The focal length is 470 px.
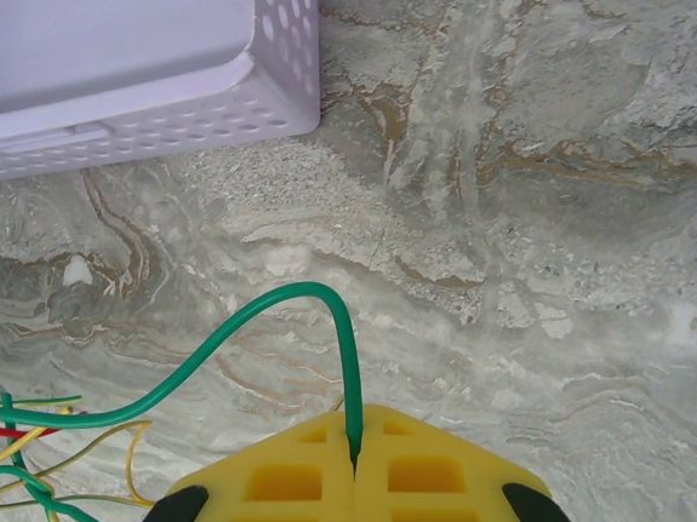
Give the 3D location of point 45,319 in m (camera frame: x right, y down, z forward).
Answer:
(-0.178, 0.034, 0.277)

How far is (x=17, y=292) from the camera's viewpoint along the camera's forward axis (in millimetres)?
285

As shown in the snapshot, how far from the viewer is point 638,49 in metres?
0.20

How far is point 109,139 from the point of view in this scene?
228 millimetres

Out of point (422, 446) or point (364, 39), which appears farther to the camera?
point (364, 39)

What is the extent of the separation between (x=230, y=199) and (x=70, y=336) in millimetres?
125

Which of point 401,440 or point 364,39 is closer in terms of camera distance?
point 401,440

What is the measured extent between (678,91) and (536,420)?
0.485ft

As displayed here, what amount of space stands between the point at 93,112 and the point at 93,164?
0.346ft

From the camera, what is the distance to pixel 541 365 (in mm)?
196

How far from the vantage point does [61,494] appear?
0.26 m

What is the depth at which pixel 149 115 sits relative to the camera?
7.75 inches

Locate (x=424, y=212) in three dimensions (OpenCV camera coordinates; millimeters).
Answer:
(35, -22, 217)

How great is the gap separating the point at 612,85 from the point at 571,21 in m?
0.04

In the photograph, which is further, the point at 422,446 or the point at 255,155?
the point at 255,155

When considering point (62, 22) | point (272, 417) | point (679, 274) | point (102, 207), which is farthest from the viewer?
point (62, 22)

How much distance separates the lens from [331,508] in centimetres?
5.9

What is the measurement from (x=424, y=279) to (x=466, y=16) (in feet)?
0.41

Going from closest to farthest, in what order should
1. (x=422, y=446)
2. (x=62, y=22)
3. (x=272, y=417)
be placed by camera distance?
(x=422, y=446) → (x=272, y=417) → (x=62, y=22)

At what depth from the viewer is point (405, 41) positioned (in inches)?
9.02

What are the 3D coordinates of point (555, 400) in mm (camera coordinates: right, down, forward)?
(85, 57, 193)

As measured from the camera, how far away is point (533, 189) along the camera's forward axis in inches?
8.05

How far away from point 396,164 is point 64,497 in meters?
0.25
